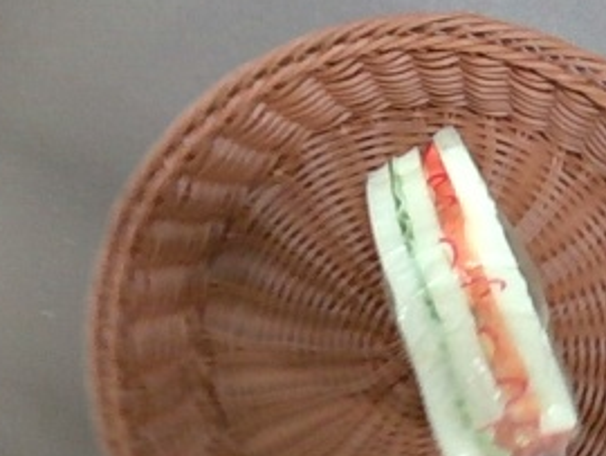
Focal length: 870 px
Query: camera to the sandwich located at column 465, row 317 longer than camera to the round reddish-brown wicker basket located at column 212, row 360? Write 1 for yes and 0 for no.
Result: 0
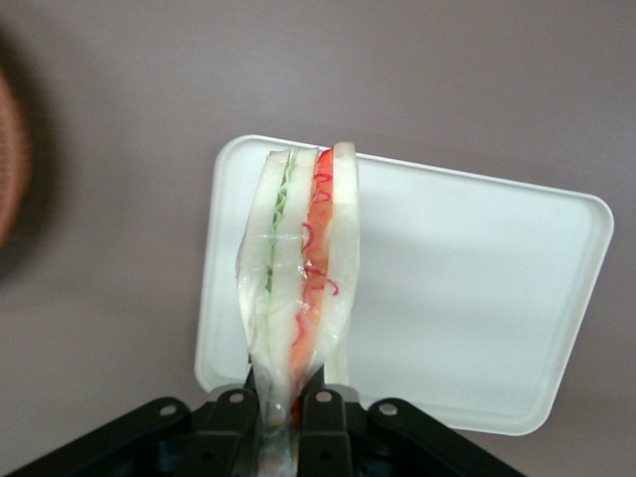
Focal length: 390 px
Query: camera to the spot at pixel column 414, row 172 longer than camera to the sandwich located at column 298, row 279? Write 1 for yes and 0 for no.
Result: 1
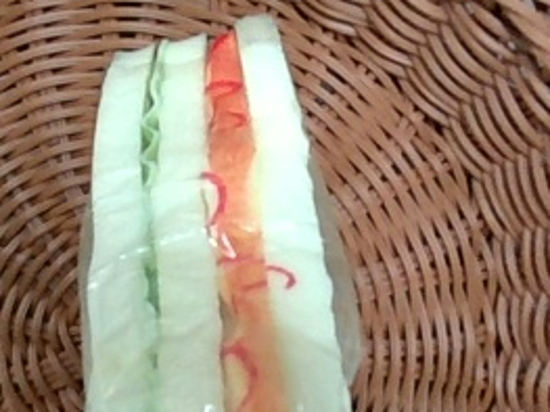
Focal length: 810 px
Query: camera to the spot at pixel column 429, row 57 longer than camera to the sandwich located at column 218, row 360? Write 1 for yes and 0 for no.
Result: 1
